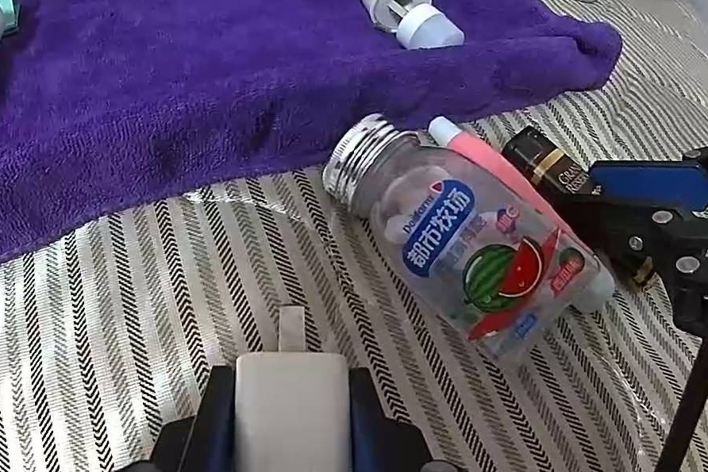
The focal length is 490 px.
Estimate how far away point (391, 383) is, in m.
0.129
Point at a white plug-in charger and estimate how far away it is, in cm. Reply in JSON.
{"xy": [293, 433], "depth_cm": 9.7}
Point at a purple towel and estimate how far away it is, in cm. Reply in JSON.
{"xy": [174, 57], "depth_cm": 18.9}
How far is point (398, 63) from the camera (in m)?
0.144
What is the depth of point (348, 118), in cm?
15.2
